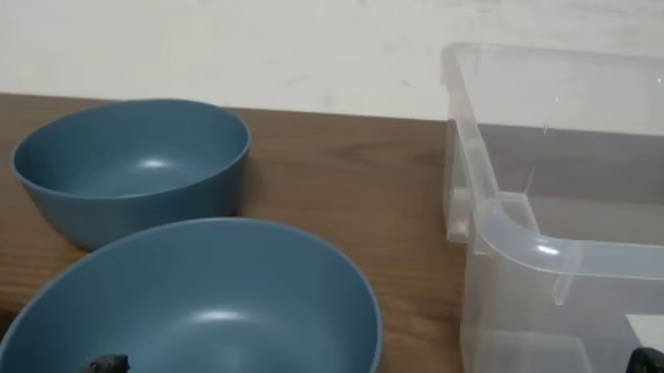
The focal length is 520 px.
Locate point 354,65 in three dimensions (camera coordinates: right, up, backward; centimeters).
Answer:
(2.7, 13.7, -58.5)

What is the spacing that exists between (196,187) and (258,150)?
18.2 centimetres

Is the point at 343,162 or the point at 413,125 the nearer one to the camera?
the point at 343,162

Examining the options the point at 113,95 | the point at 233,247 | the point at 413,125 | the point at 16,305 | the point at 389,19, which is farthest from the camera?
the point at 113,95

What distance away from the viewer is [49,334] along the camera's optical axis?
25.5cm

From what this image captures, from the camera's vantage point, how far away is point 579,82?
1.302ft

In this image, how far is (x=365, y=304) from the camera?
256mm

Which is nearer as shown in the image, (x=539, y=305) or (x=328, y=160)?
(x=539, y=305)

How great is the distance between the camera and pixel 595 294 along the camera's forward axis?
19.1 cm

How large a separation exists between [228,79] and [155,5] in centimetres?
10.7

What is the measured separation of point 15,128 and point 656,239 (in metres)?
0.632

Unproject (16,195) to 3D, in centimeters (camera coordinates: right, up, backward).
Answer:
(-26.9, -0.8, -45.6)

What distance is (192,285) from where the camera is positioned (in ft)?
1.055

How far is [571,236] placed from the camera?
1.335ft

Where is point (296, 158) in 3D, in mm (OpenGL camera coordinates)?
(-35, 27, -521)

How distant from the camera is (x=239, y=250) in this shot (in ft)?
1.046

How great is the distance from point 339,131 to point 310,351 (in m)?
0.321

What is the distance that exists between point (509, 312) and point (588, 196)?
286 mm

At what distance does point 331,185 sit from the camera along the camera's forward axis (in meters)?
0.480

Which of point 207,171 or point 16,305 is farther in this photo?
point 207,171

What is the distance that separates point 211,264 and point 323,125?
30.0 centimetres

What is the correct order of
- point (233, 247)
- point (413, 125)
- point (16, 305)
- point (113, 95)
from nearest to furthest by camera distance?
point (233, 247) → point (16, 305) → point (413, 125) → point (113, 95)

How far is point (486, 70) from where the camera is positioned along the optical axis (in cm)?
39.9
